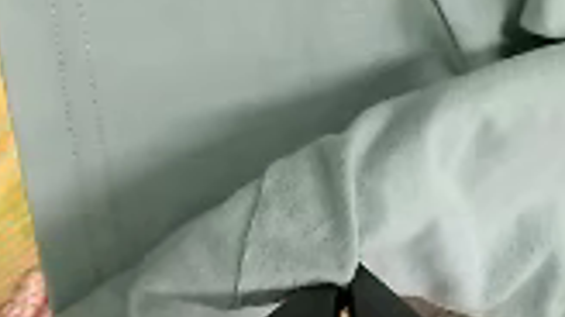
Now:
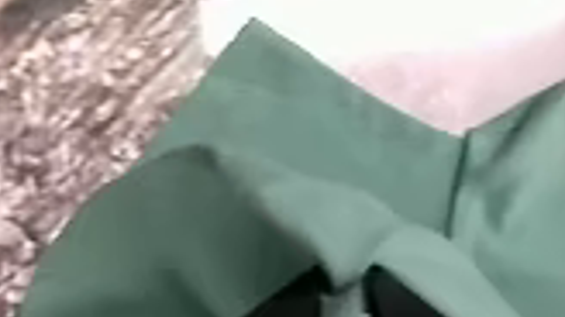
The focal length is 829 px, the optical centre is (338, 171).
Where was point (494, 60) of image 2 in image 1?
out of view
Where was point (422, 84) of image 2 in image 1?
out of view
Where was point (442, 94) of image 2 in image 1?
out of view
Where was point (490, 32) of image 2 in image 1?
out of view
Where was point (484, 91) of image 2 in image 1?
out of view
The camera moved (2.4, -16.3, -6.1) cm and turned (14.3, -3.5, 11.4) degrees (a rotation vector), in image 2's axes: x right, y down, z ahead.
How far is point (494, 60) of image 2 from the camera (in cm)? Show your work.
Same point in image 1: out of view, so can't triangulate
Estimated depth ~ 29.1 cm
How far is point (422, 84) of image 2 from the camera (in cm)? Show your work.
Same point in image 1: out of view, so can't triangulate
Estimated depth ~ 28.5 cm
